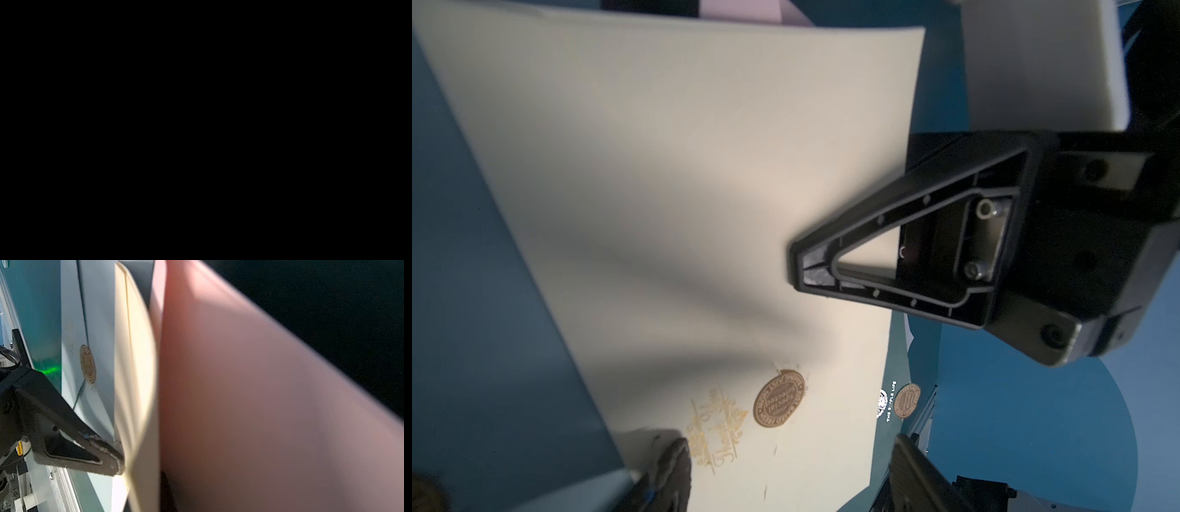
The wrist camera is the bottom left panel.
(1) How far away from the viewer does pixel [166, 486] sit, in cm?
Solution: 9.3cm
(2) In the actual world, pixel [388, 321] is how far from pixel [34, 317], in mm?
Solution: 328mm
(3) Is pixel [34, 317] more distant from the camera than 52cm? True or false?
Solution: false
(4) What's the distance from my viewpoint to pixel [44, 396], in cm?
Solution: 14.4cm
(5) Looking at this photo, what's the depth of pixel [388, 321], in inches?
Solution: 2.2in
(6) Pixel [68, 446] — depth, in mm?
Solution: 159mm
